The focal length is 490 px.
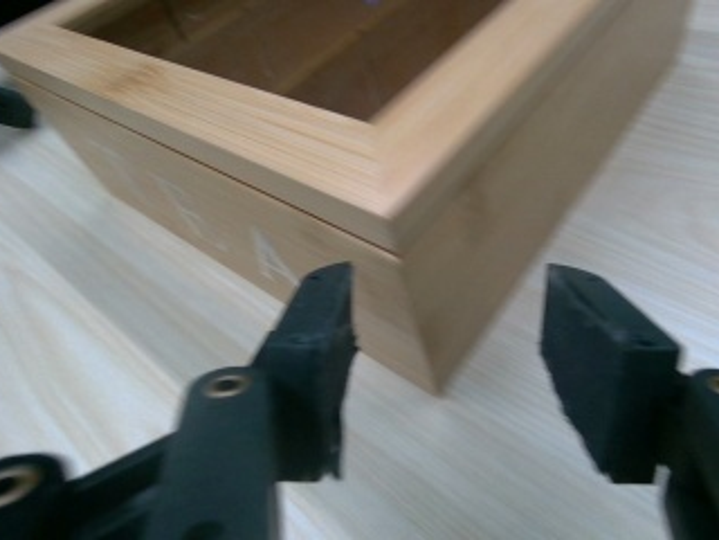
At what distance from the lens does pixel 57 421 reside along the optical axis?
19.9 centimetres

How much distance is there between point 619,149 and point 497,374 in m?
0.13

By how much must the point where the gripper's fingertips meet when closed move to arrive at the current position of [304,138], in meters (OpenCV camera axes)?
(-0.033, -0.039, 0.012)

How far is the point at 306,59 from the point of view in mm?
248

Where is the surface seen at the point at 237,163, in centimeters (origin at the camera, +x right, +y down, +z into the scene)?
(-3.1, -2.8, 13.0)

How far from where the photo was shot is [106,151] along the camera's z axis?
0.22 meters

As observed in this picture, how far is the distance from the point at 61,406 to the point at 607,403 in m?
0.21

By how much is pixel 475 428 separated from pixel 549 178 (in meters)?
0.09

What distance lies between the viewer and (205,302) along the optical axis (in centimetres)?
21.9

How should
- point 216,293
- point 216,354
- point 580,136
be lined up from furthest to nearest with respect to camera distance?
point 216,293 → point 216,354 → point 580,136

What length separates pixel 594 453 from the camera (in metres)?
0.08

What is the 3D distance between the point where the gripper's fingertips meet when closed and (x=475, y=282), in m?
0.04

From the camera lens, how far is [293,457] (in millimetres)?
76

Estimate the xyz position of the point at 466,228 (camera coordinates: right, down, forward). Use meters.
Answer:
(0.029, -0.011, 0.129)

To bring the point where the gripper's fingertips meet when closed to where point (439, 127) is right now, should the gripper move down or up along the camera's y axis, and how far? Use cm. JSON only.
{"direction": "up", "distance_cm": 4.0}

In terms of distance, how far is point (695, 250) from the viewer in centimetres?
17.2

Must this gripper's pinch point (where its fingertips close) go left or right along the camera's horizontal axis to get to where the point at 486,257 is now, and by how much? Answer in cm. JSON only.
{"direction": "right", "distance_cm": 2.0}

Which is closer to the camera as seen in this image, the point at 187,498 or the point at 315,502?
the point at 187,498

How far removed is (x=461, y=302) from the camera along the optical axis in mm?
146

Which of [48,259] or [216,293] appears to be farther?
[48,259]

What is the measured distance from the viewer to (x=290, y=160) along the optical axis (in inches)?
4.68

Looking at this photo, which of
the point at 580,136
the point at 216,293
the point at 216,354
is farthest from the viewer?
the point at 216,293

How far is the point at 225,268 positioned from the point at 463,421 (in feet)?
0.42

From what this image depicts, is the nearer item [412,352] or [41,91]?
[412,352]

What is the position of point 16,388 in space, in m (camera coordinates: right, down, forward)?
(-0.141, 0.049, 0.215)

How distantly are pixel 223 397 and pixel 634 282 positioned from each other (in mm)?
159

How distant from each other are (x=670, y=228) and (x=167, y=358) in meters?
0.21
